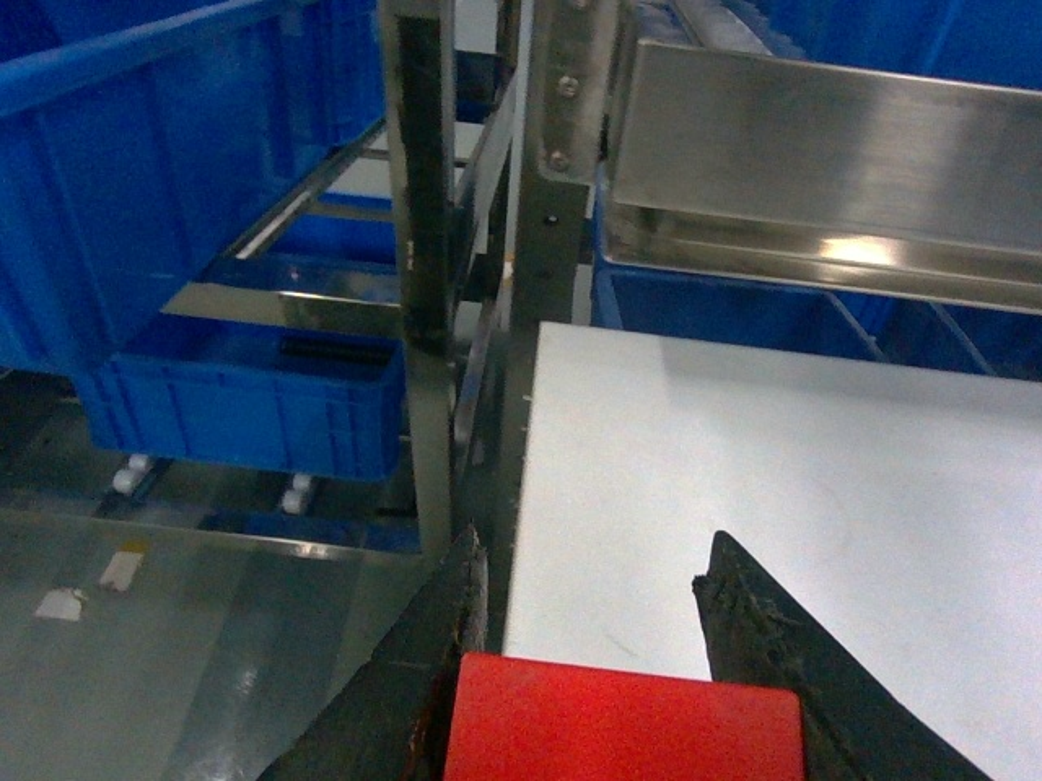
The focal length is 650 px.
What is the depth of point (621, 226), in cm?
34.4
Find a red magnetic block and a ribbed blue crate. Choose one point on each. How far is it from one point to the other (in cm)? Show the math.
Red magnetic block: at (529, 719), depth: about 6.3 cm
Ribbed blue crate: at (258, 397), depth: about 81.5 cm
Offset in the image plane: about 34.9 cm
Depth offset = 81.5 - 6.3 = 75.2 cm
Straight-line distance = sqrt(offset in the image plane^2 + depth offset^2) = sqrt(34.9^2 + 75.2^2) = 82.9 cm
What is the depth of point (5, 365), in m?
0.39
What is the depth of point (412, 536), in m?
0.85
